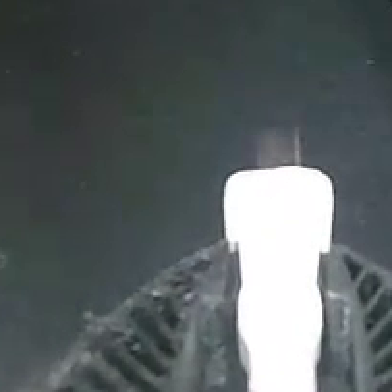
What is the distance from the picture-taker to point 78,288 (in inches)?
7.21

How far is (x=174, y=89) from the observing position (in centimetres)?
16.7

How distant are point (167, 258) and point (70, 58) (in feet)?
0.141

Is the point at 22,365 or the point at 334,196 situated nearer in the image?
the point at 334,196

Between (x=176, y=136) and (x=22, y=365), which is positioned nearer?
(x=176, y=136)

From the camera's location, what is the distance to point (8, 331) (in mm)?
188

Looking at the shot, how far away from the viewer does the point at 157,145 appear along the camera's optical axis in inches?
6.74

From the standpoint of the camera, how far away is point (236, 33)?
6.38 inches

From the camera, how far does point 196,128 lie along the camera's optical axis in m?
0.169

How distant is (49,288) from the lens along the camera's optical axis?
184 millimetres

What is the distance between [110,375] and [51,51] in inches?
3.28

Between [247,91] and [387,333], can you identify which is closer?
[387,333]

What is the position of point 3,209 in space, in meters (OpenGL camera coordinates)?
(-0.037, -0.002, -0.180)

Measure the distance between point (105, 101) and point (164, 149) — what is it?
1.4cm

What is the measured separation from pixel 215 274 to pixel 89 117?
0.200 ft

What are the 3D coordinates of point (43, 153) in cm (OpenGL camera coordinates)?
(-2.9, 0.8, -17.5)

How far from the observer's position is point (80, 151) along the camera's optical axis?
0.174 meters

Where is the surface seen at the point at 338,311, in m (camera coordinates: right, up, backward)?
(0.019, -0.015, -0.115)

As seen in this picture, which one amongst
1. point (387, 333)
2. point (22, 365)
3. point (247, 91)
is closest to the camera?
point (387, 333)

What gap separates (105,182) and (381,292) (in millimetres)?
75

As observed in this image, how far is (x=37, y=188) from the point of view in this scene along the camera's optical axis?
17.7 centimetres

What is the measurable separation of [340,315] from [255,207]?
0.070ft

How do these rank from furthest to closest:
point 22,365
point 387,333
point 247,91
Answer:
point 22,365, point 247,91, point 387,333
